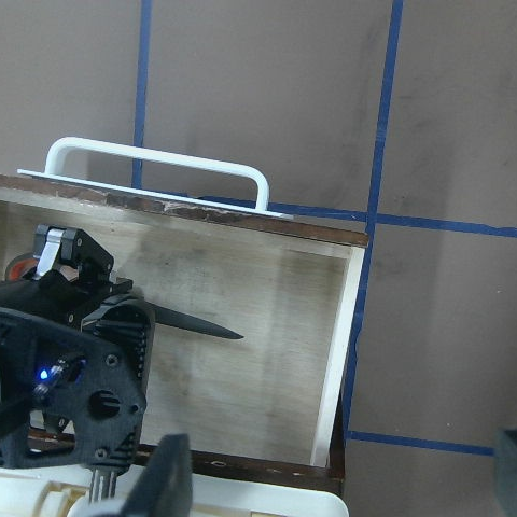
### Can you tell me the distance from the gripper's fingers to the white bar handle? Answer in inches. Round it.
12

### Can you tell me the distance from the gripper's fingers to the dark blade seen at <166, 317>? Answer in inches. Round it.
11

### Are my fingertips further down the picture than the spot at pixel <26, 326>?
yes

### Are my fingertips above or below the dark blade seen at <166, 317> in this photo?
below

